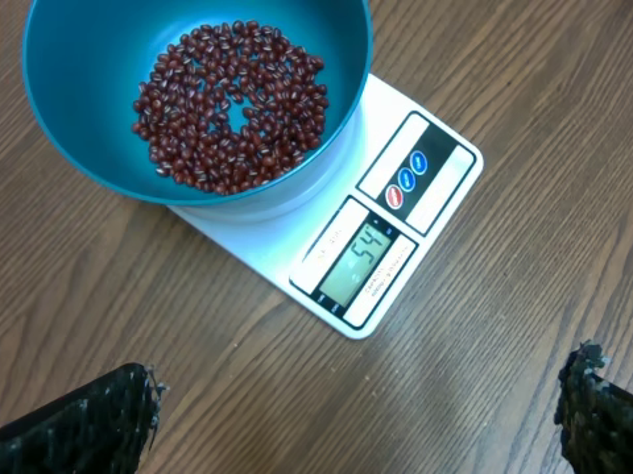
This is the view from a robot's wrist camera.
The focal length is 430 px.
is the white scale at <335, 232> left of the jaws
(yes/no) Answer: Yes.
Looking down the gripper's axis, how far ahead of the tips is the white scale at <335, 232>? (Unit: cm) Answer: 17.4
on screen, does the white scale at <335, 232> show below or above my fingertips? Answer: Above.
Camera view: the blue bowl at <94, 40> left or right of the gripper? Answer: left
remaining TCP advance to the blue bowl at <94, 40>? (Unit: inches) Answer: 7.4
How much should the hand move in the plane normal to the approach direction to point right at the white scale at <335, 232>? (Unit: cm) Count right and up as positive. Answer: -1.6, -4.3
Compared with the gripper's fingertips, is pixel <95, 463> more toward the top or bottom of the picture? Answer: Bottom.
